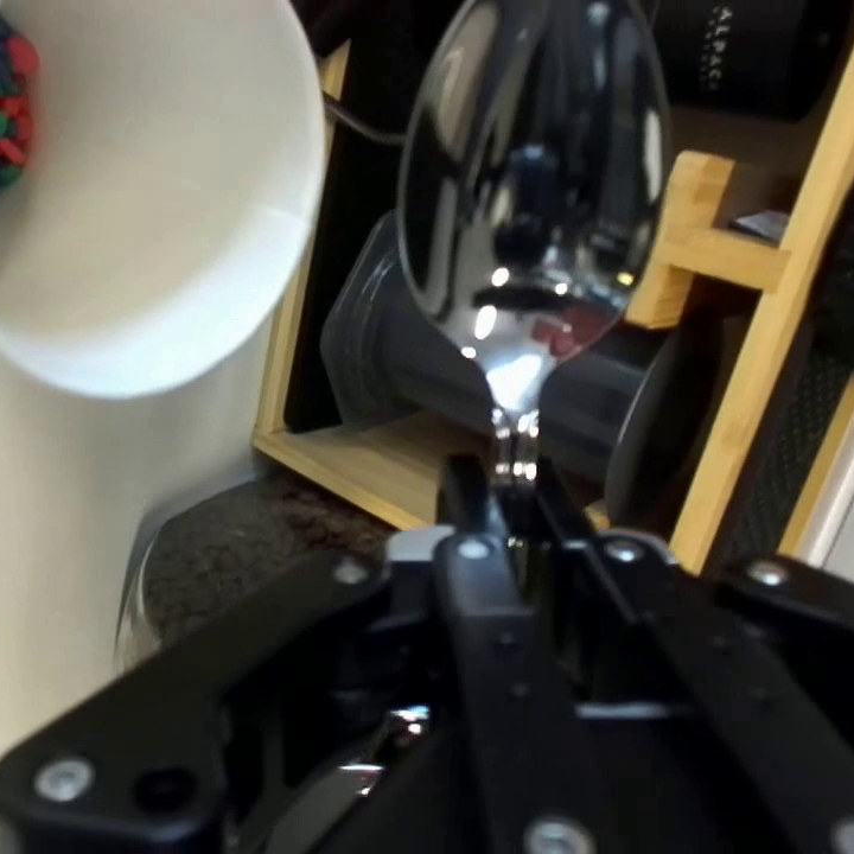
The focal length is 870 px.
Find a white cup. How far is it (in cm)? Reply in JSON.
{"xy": [114, 271], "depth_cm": 22.3}
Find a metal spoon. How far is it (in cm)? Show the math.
Position in the image: (536, 158)
Edges: (400, 229), (637, 281)
Apparent size = √((637 - 400)² + (281 - 229)²) = 243 px
Real size ≈ 4.2 cm
Distance = focal length · real size / apparent size = 870 · 4.2 / 243 = 15.0 cm
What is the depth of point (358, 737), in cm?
12.1
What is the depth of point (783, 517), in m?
0.30
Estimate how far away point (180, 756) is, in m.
0.09
